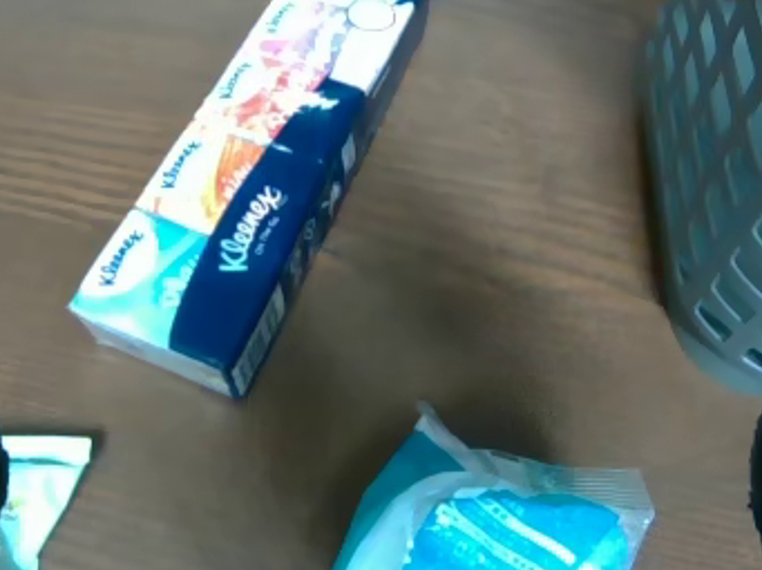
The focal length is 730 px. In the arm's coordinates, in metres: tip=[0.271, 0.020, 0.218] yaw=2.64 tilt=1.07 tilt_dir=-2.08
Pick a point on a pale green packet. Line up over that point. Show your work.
Pale green packet: at (16, 537)
Where the gripper would land: below the image
Gap right in the image ~ -0.039 m
Gap up in the image ~ -0.012 m (as if seen from straight overhead; perspective puts the point's pixel above the landing spot)
Image right, in the arm's axes = (cos(yaw), sin(yaw)) = (cos(2.64), sin(2.64)) = (-0.877, 0.481)
Image up, in the arm's axes = (-sin(yaw), cos(yaw)) = (-0.481, -0.877)
Move = gap right * image right + gap up * image up = -0.039 * (-0.877, 0.481) + (-0.012) * (-0.481, -0.877) = (0.040, -0.008) m
New position = tip + move = (0.271, 0.020) + (0.040, -0.008) = (0.311, 0.012) m
Distance to move = sqrt(0.040**2 + (-0.008)**2) = 0.041 m
Lined up already (within 0.02 m)? 0.041 >= 0.02, so no
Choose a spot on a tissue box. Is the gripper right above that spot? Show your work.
Tissue box: at (195, 278)
Where the gripper would land: below the image
Gap right in the image ~ -0.059 m
Gap up in the image ~ 0.118 m
Image right, in the arm's axes = (cos(yaw), sin(yaw)) = (cos(2.64), sin(2.64)) = (-0.877, 0.481)
Image up, in the arm's axes = (-sin(yaw), cos(yaw)) = (-0.481, -0.877)
Move = gap right * image right + gap up * image up = -0.059 * (-0.877, 0.481) + 0.118 * (-0.481, -0.877) = (-0.005, -0.132) m
New position = tip + move = (0.271, 0.020) + (-0.005, -0.132) = (0.266, -0.112) m
Distance to move = sqrt((-0.005)**2 + (-0.132)**2) = 0.132 m
Lined up (within 0.02 m)? 0.132 >= 0.02, so no
